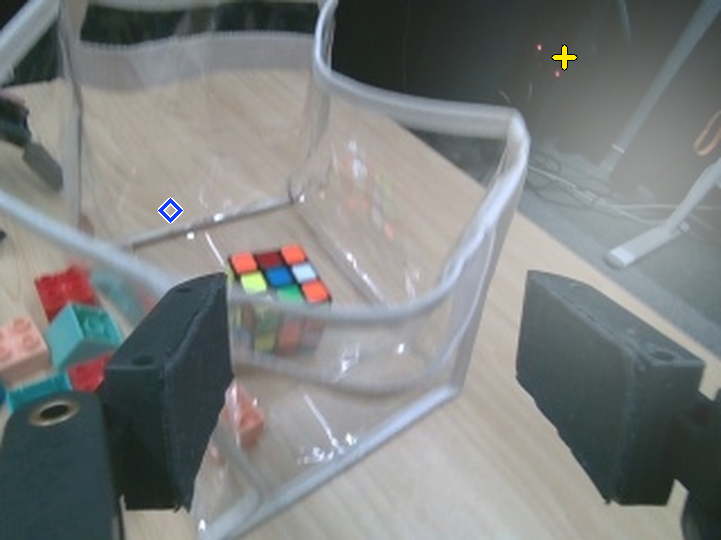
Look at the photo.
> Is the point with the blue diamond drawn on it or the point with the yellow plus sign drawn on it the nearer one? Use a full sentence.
From the camera's viewpoint, the closer of the point with the blue diamond drawn on it and the point with the yellow plus sign drawn on it is the point with the blue diamond drawn on it.
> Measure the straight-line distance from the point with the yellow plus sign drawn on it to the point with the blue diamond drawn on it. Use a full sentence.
Going straight from the point with the yellow plus sign drawn on it to the point with the blue diamond drawn on it covers 190.6 cm.
